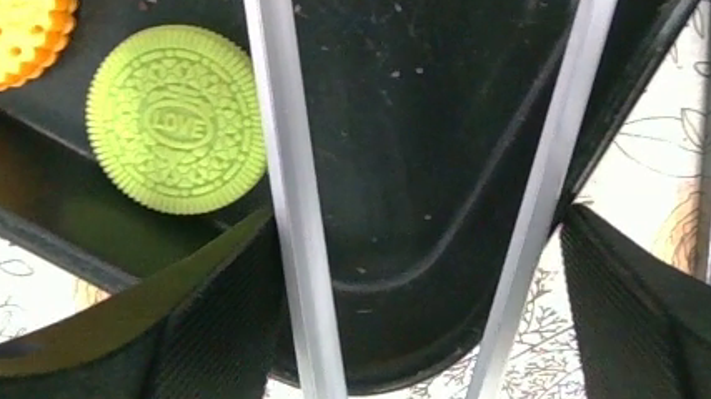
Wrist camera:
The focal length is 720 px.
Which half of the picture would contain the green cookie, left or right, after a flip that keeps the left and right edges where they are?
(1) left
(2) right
(1) left
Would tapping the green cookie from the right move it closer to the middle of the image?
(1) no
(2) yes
(1) no
